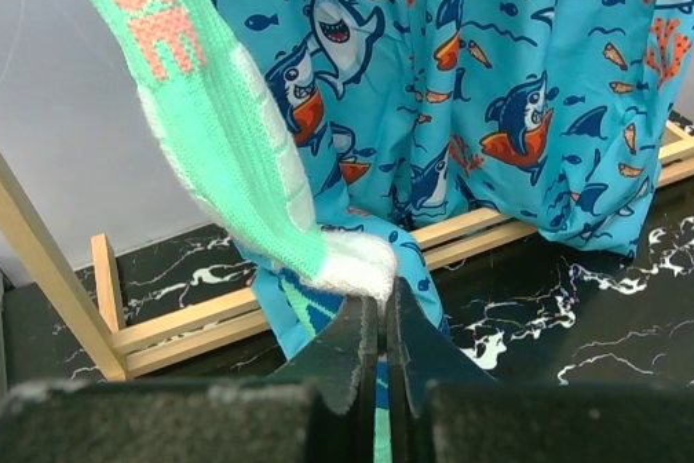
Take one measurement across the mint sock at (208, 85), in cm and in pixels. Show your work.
True size: about 2.7 cm
Opposite edges: (149, 126), (251, 57)
Apparent size = sqrt((251 - 149)^2 + (126 - 57)^2) = 123 px
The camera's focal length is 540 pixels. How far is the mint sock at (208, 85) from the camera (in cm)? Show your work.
Distance = focal length * true size / apparent size = 540 * 2.7 / 123 = 11.9 cm
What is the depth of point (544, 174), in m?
0.415
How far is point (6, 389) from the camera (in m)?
0.396
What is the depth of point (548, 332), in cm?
43.0
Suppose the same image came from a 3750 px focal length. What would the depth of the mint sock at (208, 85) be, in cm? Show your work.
Distance = focal length * true size / apparent size = 3750 * 2.7 / 123 = 82.3 cm
